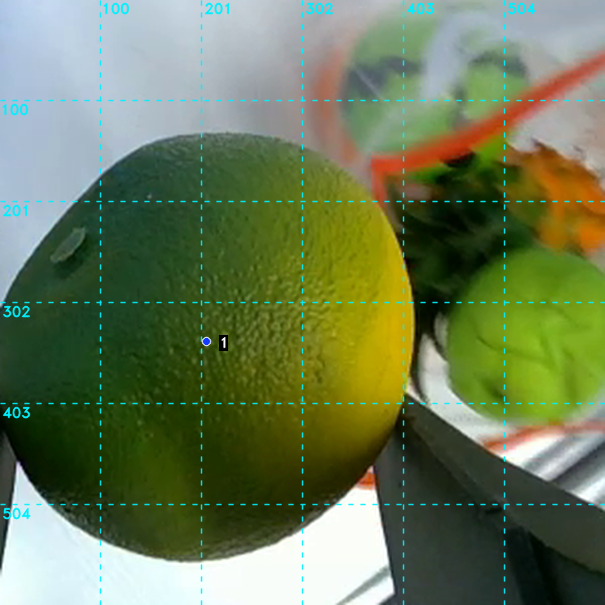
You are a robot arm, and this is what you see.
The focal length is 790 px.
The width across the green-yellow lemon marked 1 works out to 3 inches.
